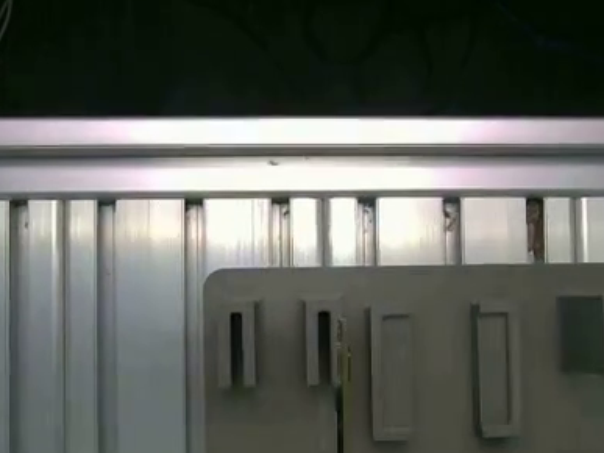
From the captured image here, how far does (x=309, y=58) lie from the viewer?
1.156 m

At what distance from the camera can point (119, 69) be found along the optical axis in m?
1.147

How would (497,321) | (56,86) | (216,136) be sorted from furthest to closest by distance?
1. (56,86)
2. (216,136)
3. (497,321)

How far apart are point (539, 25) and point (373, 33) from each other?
310 millimetres

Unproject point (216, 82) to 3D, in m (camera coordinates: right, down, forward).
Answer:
(-0.155, -0.259, 1.146)

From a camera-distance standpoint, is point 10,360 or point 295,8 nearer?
point 10,360

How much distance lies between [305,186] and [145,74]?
0.937m

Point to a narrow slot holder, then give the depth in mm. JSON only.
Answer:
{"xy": [323, 345], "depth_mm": 259}

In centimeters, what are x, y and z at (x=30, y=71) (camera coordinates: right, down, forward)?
(-49.1, -27.9, 114.5)

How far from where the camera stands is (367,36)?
1165mm

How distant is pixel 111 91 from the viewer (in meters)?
1.141

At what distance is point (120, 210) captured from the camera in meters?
0.286

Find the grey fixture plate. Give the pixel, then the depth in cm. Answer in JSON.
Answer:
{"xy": [450, 433], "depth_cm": 26.9}

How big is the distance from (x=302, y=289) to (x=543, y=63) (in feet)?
3.453

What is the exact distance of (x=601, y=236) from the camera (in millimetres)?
290

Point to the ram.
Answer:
(341, 417)

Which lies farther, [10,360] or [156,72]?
[156,72]

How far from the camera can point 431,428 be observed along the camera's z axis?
269 millimetres

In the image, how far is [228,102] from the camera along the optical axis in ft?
3.746

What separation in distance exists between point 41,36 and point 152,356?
3.433ft
